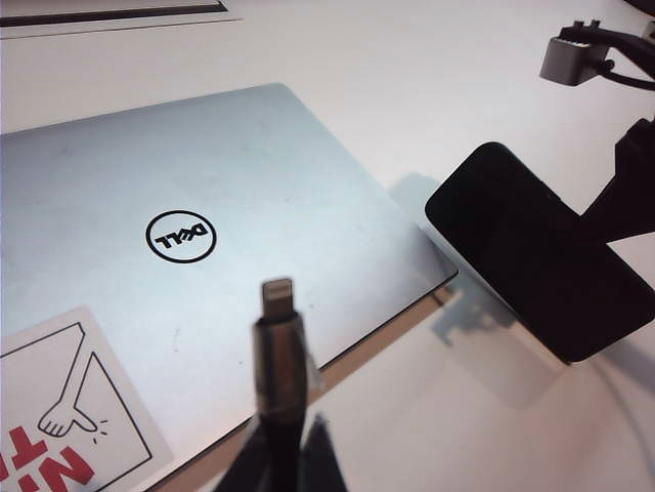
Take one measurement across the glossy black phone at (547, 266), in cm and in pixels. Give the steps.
Physical span ~ 15.9 cm
Edge pixels: (453, 172), (619, 338)
Span in the image = sqrt((619 - 453)**2 + (338 - 172)**2) = 235 px
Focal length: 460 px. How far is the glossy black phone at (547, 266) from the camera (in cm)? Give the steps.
Depth = focal length * physical span / span in the image = 460 * 15.9 / 235 = 31.1 cm
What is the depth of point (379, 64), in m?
0.530
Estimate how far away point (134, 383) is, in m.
0.223
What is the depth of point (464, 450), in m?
0.279
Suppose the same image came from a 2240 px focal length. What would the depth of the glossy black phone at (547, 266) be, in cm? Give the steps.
Depth = focal length * physical span / span in the image = 2240 * 15.9 / 235 = 151.6 cm
